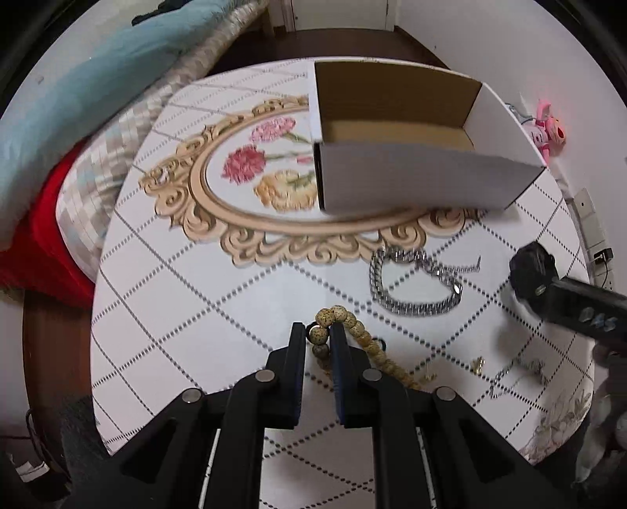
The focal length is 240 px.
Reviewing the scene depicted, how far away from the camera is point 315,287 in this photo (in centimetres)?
16.1

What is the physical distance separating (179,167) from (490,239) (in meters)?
0.305

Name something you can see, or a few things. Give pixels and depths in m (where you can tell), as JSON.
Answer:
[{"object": "open white cardboard box", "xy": [412, 180], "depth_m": 0.143}, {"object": "small gold earrings", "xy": [477, 364], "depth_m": 0.135}, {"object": "tan wooden bead bracelet", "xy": [353, 333]}, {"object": "heavy silver curb-chain bracelet", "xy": [415, 282]}]

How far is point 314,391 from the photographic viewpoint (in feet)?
0.457

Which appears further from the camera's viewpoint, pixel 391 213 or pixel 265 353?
pixel 391 213

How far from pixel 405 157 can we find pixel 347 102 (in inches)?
4.67

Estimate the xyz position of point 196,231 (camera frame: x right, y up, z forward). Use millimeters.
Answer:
(-100, 29, 181)

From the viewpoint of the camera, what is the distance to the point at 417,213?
0.174 metres

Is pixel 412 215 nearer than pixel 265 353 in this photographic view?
No

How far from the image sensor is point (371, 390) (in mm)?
70

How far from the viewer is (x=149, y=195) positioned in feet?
0.656

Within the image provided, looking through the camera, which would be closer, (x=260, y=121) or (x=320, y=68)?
(x=320, y=68)

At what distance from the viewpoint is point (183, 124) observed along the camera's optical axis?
0.235 metres

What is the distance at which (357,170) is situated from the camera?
0.441 ft

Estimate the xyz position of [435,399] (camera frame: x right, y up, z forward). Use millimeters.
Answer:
(38, -42, 61)

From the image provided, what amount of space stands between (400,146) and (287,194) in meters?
0.100

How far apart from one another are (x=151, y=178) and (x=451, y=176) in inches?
11.24

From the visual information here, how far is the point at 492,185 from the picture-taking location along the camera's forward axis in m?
0.137
